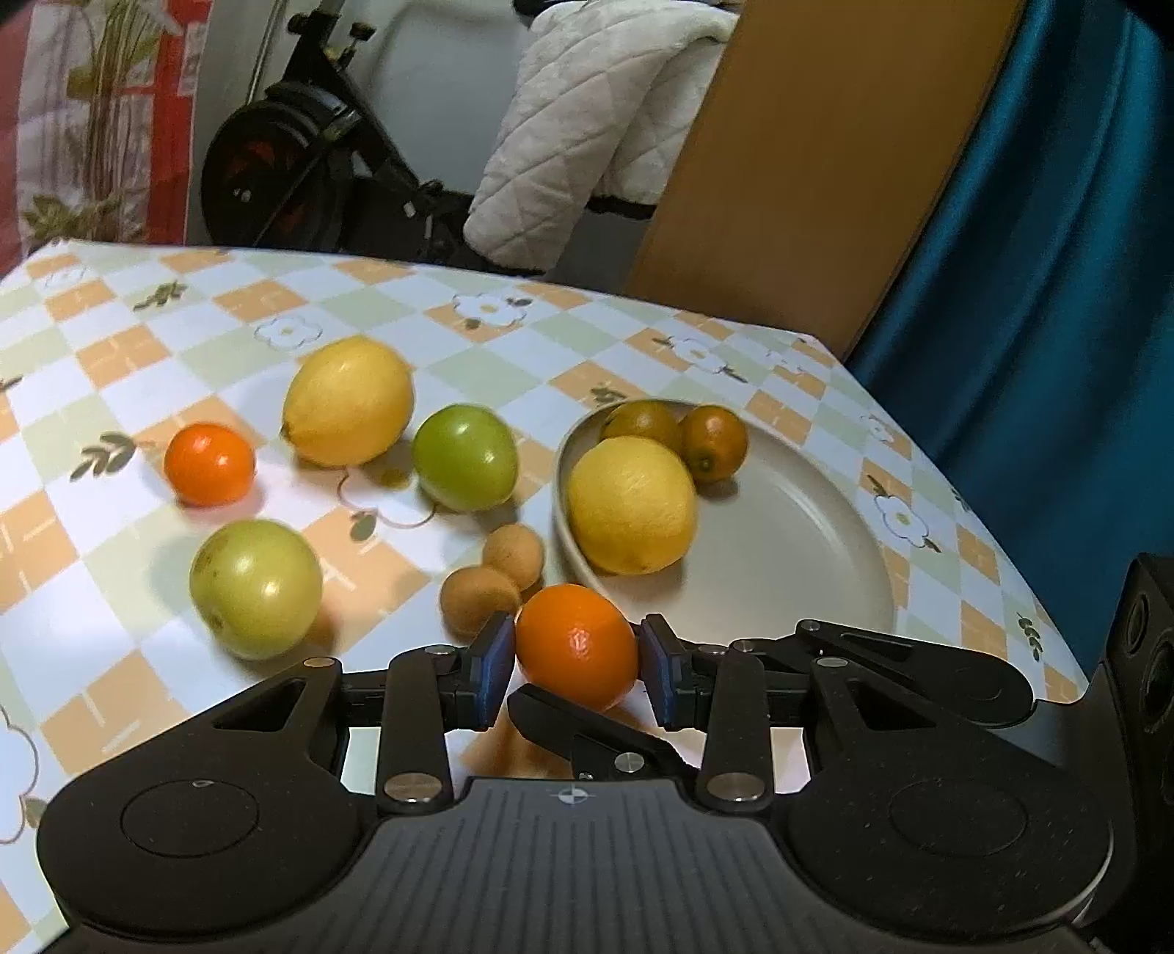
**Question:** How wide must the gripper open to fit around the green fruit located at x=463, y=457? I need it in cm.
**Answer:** approximately 4.5 cm

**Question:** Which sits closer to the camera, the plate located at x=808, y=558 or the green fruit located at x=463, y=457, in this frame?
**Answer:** the green fruit

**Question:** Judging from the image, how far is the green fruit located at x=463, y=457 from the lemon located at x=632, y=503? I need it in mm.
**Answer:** approximately 71 mm

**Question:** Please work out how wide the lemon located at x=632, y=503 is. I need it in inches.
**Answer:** approximately 2.2 in

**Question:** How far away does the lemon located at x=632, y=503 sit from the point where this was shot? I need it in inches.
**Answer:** approximately 8.4 in

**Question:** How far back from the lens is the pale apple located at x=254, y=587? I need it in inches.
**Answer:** approximately 5.7 in

